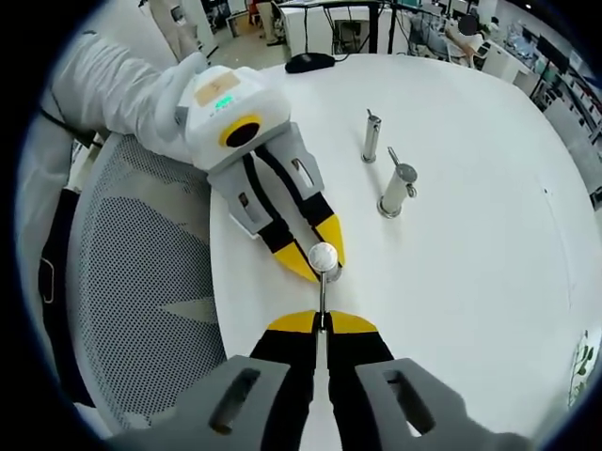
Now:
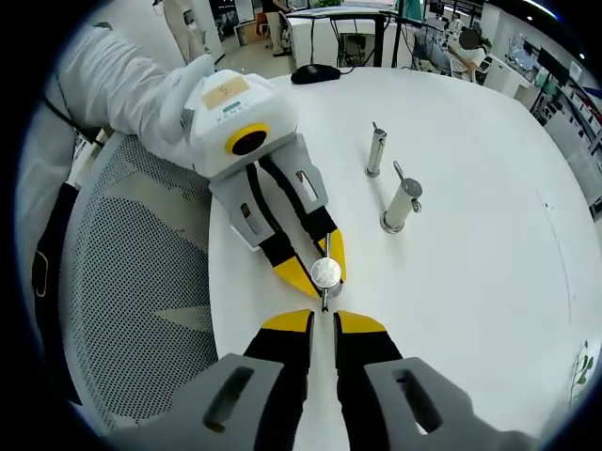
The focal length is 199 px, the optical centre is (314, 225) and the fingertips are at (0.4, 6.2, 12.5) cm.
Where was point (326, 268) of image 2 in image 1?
[324, 252]
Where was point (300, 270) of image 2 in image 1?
[299, 255]
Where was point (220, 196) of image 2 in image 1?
[218, 188]
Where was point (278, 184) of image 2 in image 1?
[276, 172]
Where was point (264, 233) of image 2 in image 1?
[263, 221]
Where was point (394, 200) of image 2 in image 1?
[390, 185]
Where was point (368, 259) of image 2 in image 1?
[366, 243]
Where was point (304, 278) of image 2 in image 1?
[303, 263]
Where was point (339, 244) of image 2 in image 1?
[336, 229]
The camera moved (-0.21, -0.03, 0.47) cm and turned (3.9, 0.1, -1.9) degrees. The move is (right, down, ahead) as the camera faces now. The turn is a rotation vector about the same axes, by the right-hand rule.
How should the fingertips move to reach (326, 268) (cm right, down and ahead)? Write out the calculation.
Same point in image 1: (324, 252)
Lens distortion: small
With the camera's turn undone = (324, 252) rotated by (-3.9, -0.1, 1.9) degrees = (323, 266)
Disparity in x = 323 - 326 = -3 px, too small to triangulate
Estimated depth ~ 12.2 cm
Right of the camera = (x - centre x) * depth / focal length = (326 - 314) * 12.2 / 199 = 0.7 cm
Down from the camera = (y - centre y) * depth / focal length = (268 - 225) * 12.2 / 199 = 2.6 cm
Offset = (right, down, depth) - fingertips = (0.7, 2.6, 12.2) - (0.4, 6.2, 12.5) = (0.3, -3.6, -0.3) cm
Between the fingers? no
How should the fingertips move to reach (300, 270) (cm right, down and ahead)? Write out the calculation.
Same point in image 1: (299, 255)
Lens distortion: small
With the camera's turn undone = (299, 255) rotated by (-3.9, -0.1, 1.9) degrees = (297, 268)
Disparity in x = 297 - 300 = -3 px, too small to triangulate
Estimated depth ~ 15.5 cm
Right of the camera = (x - centre x) * depth / focal length = (300 - 314) * 15.5 / 199 = -1.1 cm
Down from the camera = (y - centre y) * depth / focal length = (270 - 225) * 15.5 / 199 = 3.5 cm
Offset = (right, down, depth) - fingertips = (-1.1, 3.5, 15.5) - (0.4, 6.2, 12.5) = (-1.5, -2.7, 3.0) cm
Between the fingers? no
